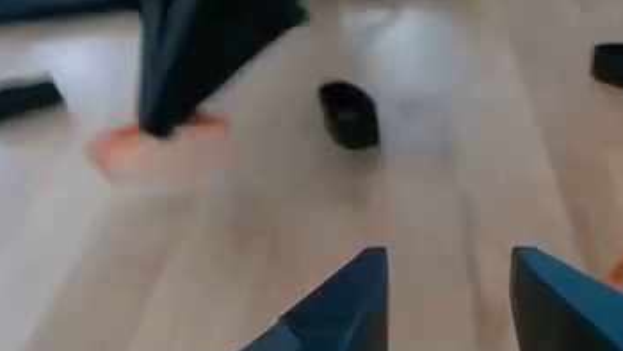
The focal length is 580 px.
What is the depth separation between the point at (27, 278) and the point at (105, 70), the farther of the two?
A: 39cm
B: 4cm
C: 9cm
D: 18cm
D
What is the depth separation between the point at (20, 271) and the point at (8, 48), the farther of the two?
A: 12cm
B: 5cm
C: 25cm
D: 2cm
C
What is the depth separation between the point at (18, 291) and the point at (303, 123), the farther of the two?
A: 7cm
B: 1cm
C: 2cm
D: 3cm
A
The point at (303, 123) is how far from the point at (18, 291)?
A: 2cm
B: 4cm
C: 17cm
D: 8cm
C
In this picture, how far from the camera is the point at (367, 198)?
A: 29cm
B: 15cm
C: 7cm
A
